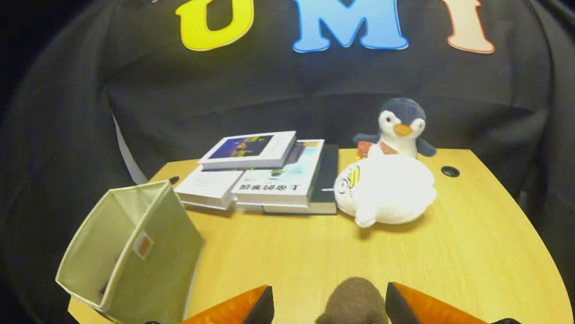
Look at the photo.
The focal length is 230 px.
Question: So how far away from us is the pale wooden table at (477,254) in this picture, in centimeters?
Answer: About 25.0 cm.

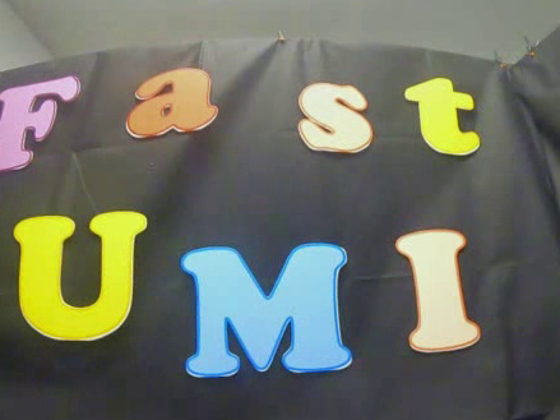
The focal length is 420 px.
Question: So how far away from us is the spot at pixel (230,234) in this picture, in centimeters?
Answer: About 92.5 cm.

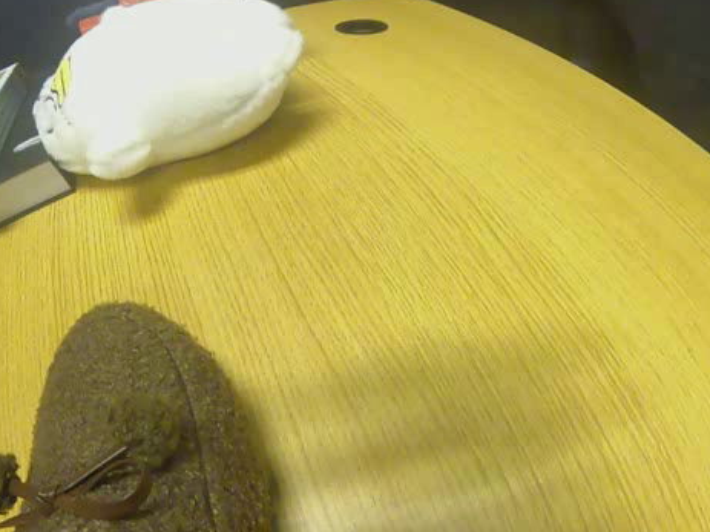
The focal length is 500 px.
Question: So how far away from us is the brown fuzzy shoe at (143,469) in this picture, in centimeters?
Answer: About 12.1 cm.

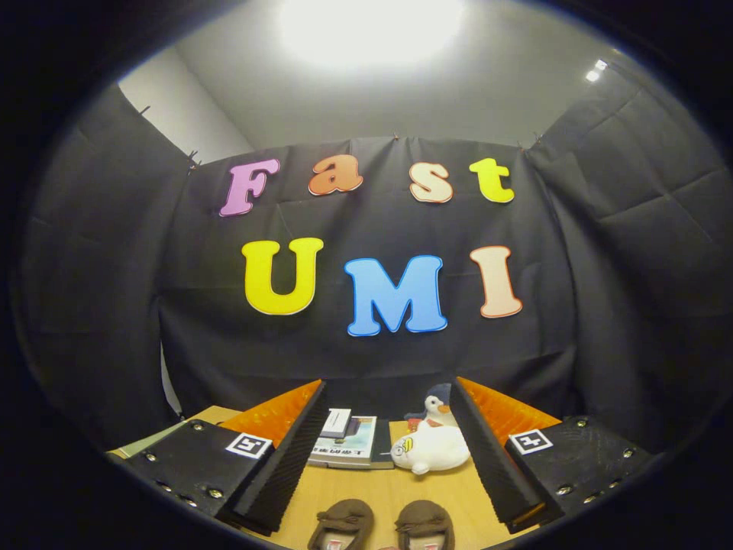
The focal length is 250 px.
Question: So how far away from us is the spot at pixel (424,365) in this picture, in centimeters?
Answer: About 81.3 cm.

